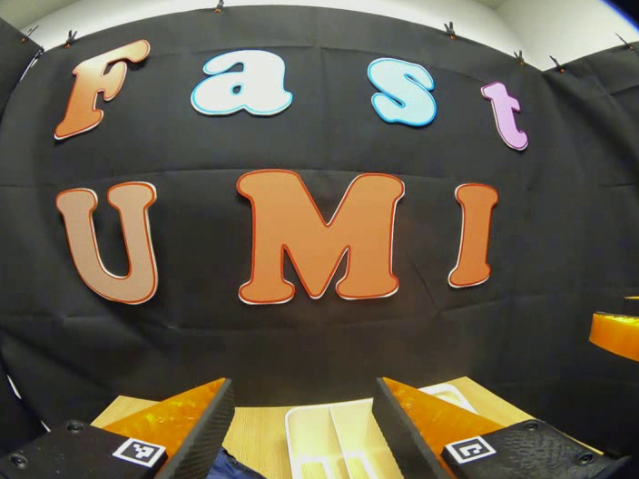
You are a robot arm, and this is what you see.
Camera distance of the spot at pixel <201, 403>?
About 10.8 centimetres from the camera.
